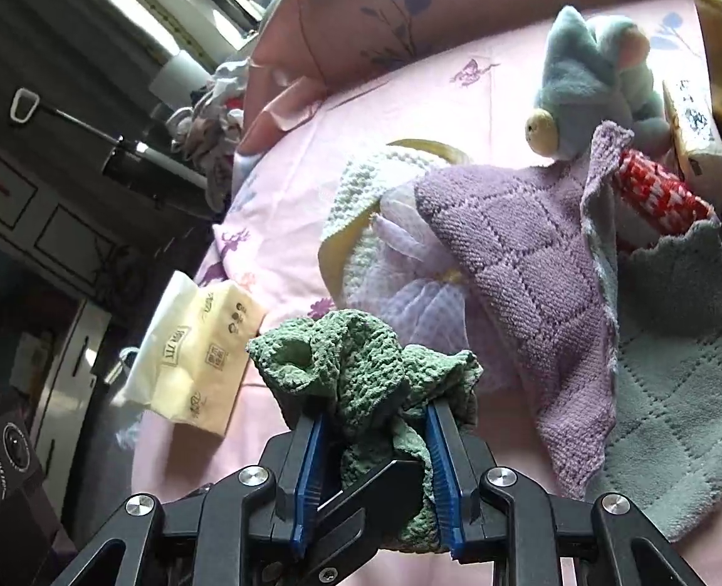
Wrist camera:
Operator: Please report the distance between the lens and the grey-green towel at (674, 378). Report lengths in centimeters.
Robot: The grey-green towel at (674, 378) sits about 11.4 cm away.
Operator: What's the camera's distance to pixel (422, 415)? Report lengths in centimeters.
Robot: I'd estimate 10.4 cm.
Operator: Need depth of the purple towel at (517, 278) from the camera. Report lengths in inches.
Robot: Looks like 5.7 in.
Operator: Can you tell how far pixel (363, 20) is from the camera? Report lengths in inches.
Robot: It's about 18.1 in away.
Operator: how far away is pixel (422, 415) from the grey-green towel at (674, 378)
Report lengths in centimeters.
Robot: Somewhere around 10.8 cm.
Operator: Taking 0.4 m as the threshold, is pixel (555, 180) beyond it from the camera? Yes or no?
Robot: No
